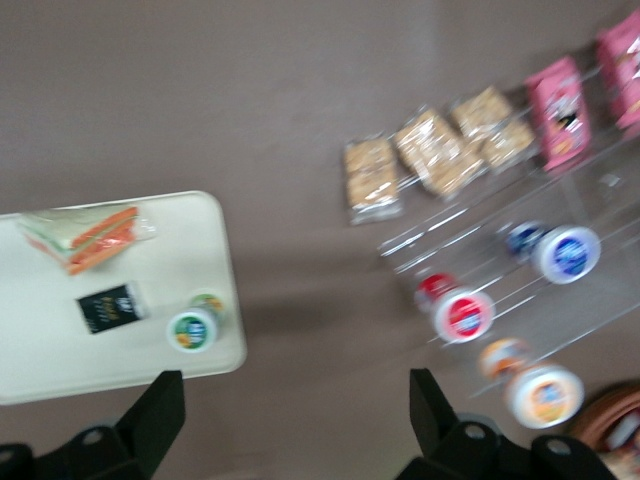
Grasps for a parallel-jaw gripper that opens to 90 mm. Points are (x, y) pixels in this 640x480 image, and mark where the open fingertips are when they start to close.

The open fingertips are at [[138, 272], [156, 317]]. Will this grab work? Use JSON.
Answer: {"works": false, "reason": "slips"}

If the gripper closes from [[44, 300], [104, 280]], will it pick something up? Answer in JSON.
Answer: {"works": false, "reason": "slips"}

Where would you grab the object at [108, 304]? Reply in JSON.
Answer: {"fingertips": [[110, 279], [127, 328]]}

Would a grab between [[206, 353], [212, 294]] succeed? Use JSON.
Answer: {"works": true}

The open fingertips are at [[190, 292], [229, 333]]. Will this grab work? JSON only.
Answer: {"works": true}

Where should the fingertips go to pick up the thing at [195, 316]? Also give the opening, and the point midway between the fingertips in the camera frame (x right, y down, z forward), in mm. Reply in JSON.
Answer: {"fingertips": [[173, 306], [223, 339]], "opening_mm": 77, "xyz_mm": [-164, 108, 500]}

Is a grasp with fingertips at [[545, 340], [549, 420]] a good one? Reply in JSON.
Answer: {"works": true}

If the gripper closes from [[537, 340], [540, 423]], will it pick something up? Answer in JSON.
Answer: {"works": true}

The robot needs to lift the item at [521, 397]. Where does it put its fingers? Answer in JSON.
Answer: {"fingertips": [[500, 414], [560, 355]]}

